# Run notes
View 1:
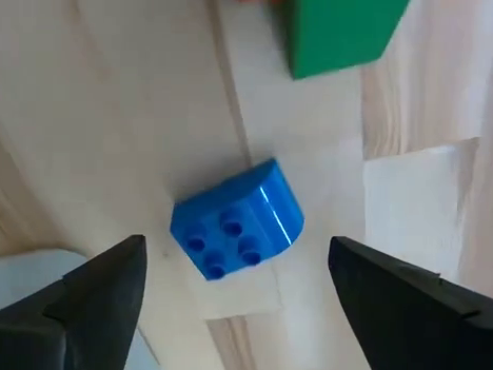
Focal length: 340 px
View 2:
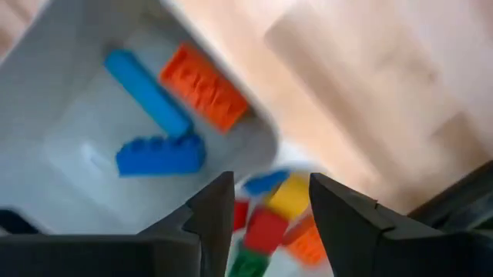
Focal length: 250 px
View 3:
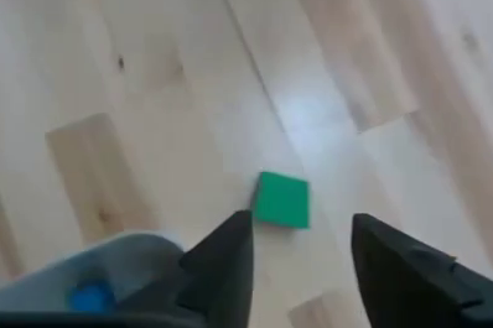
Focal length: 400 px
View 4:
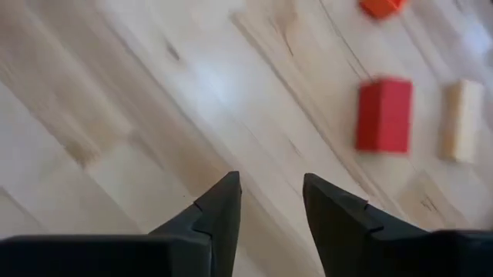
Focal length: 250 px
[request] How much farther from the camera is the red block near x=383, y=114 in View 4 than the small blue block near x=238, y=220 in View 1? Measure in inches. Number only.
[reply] 2.6
